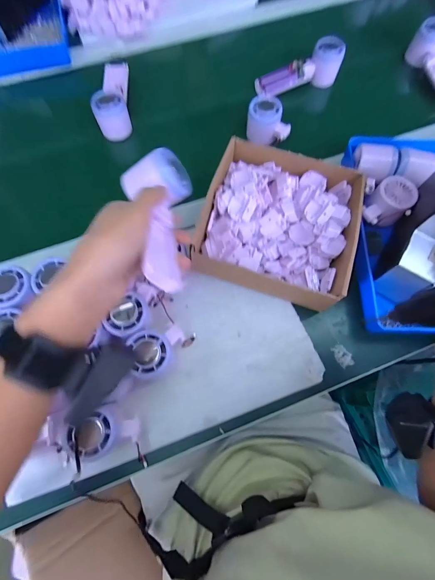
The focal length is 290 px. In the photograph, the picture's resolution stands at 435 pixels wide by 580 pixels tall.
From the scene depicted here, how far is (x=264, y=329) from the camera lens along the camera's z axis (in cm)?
40.1

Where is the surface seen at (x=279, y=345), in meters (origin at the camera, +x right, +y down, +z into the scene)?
(0.085, 0.076, 0.395)

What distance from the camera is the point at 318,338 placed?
399 millimetres

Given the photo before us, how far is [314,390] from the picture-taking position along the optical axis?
0.381 metres

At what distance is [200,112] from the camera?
0.814 m

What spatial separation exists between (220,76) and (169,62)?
0.463 feet

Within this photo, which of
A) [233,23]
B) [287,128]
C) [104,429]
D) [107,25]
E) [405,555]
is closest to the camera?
[405,555]

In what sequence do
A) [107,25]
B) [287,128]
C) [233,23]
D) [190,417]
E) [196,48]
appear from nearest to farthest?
1. [190,417]
2. [287,128]
3. [107,25]
4. [233,23]
5. [196,48]

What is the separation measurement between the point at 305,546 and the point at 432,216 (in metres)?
0.359

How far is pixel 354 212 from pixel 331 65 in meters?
0.340

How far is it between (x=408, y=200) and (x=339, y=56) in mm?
324

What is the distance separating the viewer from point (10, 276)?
1.187 ft

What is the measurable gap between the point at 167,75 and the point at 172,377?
815mm

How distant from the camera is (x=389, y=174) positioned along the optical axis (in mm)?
434

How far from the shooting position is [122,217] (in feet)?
0.792

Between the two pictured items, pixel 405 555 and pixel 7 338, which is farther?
pixel 405 555

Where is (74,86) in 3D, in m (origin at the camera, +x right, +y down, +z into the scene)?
(-0.347, -0.493, 0.699)

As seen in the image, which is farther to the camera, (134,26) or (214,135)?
(214,135)

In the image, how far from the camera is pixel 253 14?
63.5 centimetres

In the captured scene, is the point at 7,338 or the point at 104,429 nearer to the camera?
the point at 7,338

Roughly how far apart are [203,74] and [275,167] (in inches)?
21.21

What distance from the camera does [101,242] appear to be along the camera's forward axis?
22.9 cm

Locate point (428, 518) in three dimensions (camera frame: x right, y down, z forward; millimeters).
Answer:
(175, 190, 239)
